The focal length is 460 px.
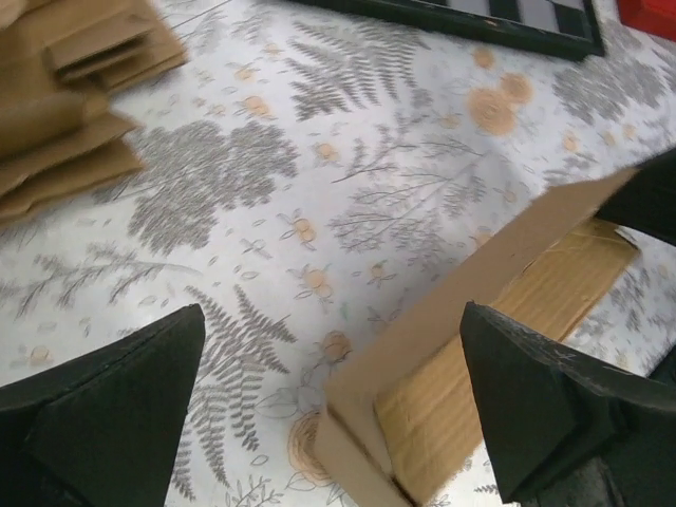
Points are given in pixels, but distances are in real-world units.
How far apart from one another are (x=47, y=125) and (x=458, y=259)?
0.26 m

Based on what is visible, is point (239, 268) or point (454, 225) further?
point (454, 225)

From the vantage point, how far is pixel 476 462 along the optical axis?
0.919 ft

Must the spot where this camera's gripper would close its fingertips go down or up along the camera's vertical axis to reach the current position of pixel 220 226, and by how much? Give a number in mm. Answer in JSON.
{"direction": "up", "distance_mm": 37}

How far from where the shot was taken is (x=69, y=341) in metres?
0.24

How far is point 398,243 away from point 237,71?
0.17 metres

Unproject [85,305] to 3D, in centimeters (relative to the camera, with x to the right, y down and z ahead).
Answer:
(-14.0, 2.9, 24.9)

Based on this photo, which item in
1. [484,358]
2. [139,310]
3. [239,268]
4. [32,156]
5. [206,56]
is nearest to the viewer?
[484,358]

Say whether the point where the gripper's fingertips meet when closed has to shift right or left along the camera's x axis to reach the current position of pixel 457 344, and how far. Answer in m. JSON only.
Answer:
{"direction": "right", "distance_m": 0.053}

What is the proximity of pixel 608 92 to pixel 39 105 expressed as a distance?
459 millimetres

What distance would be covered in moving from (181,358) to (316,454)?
15.3cm

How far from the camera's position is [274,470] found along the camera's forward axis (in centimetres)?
24.8

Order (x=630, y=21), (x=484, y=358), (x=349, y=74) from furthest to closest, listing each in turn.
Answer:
1. (x=630, y=21)
2. (x=349, y=74)
3. (x=484, y=358)

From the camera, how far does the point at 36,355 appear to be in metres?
0.24

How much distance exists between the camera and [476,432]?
7.27 inches

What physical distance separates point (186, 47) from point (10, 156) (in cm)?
15.3

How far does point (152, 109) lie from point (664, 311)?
41.4 cm

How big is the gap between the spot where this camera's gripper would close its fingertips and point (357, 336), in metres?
0.14

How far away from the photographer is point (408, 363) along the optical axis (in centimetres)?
17.3

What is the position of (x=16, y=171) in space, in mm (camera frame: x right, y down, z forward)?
(-148, -38, 208)

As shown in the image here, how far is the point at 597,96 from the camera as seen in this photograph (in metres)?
0.42

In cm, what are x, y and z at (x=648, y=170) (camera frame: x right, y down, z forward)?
(14.6, -3.9, 21.2)

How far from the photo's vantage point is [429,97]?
364 millimetres

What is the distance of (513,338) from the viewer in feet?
0.35

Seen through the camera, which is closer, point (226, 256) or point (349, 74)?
point (226, 256)

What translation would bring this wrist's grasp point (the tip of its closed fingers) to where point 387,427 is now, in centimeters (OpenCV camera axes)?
(2.0, 4.6, 2.3)

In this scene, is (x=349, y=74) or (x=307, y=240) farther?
(x=349, y=74)
